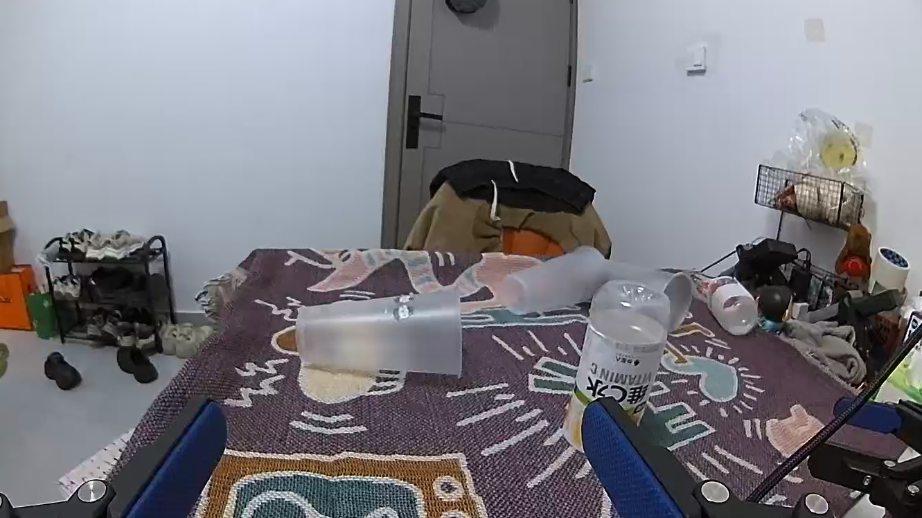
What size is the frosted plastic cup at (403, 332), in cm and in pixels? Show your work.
Physical span ≈ 15.2 cm
Opposite edges: (296, 332), (461, 332)
Apparent span = 461 − 296 = 165 px
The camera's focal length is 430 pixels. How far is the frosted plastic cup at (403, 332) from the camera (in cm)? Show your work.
Distance = focal length × physical span ÷ apparent span = 430 × 15.2 ÷ 165 = 39.6 cm
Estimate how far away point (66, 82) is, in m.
1.442
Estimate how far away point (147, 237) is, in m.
1.770
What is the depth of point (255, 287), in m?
0.541
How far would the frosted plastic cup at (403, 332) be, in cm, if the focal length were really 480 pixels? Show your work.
Distance = focal length × physical span ÷ apparent span = 480 × 15.2 ÷ 165 = 44.2 cm
